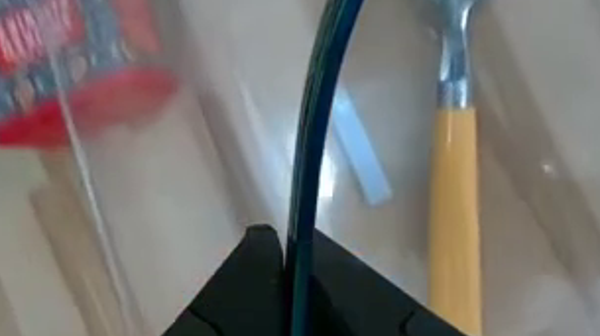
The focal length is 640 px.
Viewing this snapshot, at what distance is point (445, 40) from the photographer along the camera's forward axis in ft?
0.75

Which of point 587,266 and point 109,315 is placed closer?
point 587,266

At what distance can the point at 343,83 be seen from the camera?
23.9 cm

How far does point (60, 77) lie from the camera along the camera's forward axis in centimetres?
21.7

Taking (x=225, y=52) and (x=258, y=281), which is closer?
(x=258, y=281)

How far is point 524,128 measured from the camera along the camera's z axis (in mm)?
225

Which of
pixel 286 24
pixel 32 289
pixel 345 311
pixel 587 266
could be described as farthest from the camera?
pixel 32 289

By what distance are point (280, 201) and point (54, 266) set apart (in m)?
0.11

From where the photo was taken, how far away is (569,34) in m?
0.22

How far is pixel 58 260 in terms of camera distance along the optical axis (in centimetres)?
26.8

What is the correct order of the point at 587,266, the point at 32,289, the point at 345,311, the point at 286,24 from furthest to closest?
the point at 32,289 → the point at 286,24 → the point at 587,266 → the point at 345,311

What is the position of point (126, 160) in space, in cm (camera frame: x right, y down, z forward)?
(-7.2, -0.3, 26.0)

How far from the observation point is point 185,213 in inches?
9.99

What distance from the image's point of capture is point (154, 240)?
0.844ft

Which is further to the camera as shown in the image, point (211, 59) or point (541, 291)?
point (211, 59)

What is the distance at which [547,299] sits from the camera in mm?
224

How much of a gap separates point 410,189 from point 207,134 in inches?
3.15

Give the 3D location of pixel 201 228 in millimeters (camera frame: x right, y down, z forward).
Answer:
(-39, 24, 253)

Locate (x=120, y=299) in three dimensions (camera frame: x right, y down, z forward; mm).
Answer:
(-75, 55, 261)

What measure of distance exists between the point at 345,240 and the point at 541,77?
8.8cm

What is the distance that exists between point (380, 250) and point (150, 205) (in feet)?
0.31

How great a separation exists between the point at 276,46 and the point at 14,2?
97 millimetres

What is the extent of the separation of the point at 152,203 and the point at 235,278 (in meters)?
0.18
